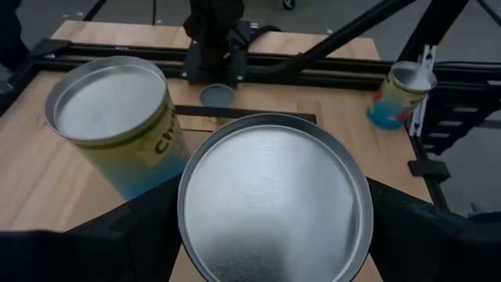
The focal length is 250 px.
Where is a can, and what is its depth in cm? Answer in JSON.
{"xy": [110, 112], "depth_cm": 14.5}
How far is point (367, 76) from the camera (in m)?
0.529
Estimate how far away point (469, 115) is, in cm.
54.5
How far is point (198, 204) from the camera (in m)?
0.092
